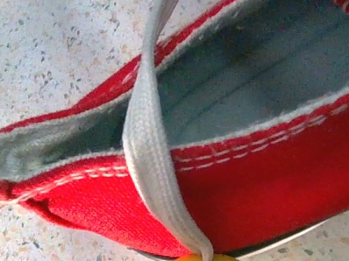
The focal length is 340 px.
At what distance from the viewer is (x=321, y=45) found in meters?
0.100

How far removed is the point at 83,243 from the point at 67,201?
0.078 meters

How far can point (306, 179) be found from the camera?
0.070m

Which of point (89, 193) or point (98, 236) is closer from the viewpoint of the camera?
point (89, 193)

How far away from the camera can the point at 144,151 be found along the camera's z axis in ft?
0.216

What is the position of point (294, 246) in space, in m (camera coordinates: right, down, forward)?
(0.040, 0.038, 0.109)

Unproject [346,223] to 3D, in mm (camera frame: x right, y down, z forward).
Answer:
(55, 29, 104)

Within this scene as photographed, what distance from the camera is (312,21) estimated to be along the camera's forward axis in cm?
10.0

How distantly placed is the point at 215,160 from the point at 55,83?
0.413 feet

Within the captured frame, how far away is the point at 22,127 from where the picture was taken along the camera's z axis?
73 millimetres

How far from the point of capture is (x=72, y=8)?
174mm

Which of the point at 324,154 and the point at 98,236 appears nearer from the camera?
the point at 324,154

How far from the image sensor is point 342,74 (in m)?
0.098

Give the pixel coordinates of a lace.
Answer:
[151, 133]

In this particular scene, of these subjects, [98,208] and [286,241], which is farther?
[286,241]

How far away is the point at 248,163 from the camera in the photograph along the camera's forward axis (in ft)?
0.212

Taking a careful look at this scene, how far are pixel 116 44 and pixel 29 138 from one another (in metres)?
0.094
